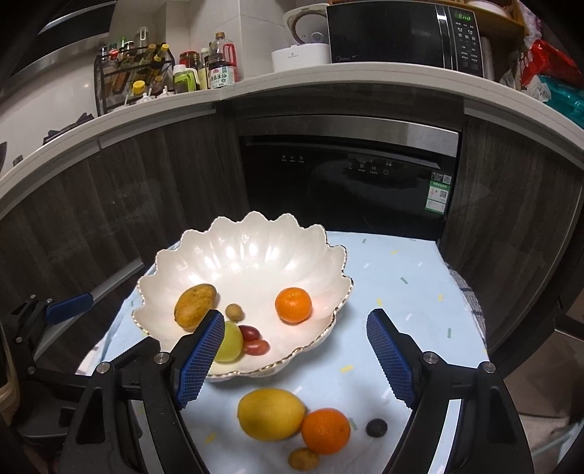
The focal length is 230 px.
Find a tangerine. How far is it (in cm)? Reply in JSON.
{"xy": [294, 305], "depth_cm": 25.4}
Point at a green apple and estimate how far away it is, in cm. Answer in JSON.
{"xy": [230, 343], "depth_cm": 21.2}
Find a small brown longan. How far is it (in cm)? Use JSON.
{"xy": [233, 312], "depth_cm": 26.9}
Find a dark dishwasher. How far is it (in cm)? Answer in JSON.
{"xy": [350, 182], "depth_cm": 48.5}
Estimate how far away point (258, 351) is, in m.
0.229
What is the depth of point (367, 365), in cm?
21.9
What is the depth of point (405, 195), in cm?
42.2
